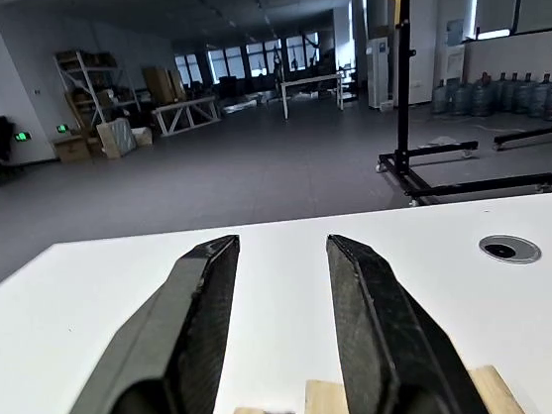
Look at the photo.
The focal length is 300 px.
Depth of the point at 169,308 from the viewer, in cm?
6.1
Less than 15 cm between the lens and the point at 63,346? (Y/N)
N
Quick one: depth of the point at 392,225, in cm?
42.4
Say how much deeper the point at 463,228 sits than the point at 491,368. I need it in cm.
19.2
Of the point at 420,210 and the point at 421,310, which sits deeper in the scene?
point at 420,210
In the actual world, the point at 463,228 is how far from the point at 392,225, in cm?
8.8
